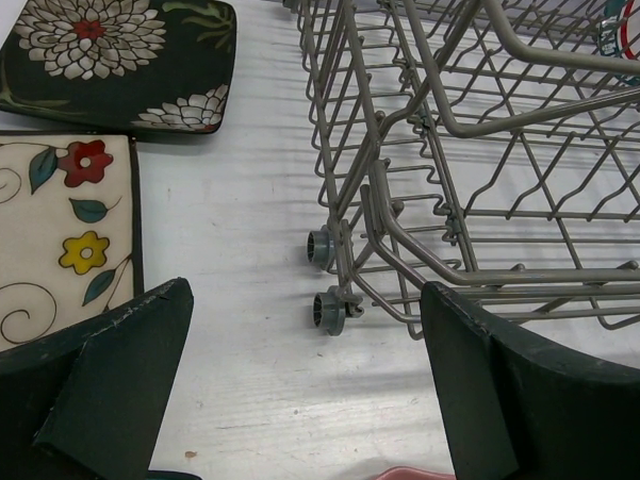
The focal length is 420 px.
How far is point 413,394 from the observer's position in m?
0.305

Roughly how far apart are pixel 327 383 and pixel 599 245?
0.305 m

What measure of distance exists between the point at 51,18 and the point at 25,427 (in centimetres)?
46.2

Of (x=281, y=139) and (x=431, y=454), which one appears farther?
(x=281, y=139)

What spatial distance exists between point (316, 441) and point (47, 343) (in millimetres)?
227

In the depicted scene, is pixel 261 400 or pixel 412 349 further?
pixel 412 349

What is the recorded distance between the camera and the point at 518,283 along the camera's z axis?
183 mm

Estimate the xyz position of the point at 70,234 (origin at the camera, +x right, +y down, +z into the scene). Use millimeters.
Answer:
(-182, -4, 303)

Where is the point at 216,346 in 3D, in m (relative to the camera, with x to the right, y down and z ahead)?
(-0.073, 0.075, 0.293)

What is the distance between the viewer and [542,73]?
51.6cm

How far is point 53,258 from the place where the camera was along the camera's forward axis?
0.959 feet

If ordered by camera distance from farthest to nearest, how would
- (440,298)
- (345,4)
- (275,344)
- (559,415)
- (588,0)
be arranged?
(588,0), (275,344), (345,4), (440,298), (559,415)

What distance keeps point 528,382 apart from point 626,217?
43.6 cm

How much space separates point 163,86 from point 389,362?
319mm

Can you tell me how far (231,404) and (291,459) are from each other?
2.05 inches

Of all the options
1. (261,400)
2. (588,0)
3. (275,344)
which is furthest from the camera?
(588,0)

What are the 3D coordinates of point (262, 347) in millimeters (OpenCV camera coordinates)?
(-41, 77, 300)

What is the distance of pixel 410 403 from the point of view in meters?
0.302

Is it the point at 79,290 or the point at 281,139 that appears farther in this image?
the point at 281,139

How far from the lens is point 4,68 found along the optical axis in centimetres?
35.0

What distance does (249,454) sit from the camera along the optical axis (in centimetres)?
26.4

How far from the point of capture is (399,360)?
31.7 cm

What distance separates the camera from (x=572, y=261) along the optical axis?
0.393 metres
